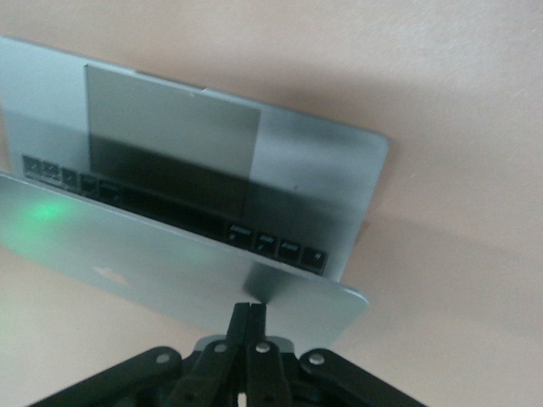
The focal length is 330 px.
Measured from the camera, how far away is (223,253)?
14.6 centimetres

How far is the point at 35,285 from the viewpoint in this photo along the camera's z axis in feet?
1.12

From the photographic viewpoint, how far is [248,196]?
235 mm

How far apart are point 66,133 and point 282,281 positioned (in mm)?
219

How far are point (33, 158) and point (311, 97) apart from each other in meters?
0.24

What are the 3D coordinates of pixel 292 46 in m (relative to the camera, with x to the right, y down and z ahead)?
(0.011, -0.097, 0.200)

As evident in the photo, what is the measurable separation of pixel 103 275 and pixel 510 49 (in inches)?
10.86

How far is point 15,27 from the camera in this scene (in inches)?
9.51

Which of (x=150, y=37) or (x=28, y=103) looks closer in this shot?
(x=150, y=37)

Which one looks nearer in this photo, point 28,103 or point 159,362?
point 159,362

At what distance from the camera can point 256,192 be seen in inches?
9.14

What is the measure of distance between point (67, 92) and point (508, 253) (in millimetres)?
332

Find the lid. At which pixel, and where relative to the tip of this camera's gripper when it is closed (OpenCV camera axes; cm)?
(170, 264), offset (-4.4, -2.9, 0.9)

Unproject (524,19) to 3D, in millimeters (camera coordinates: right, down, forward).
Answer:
(129, -96, 168)

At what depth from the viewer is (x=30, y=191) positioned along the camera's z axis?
6.64 inches

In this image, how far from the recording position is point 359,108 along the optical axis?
0.20 m

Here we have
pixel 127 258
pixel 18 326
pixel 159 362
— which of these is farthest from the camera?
pixel 18 326

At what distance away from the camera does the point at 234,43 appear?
0.681ft
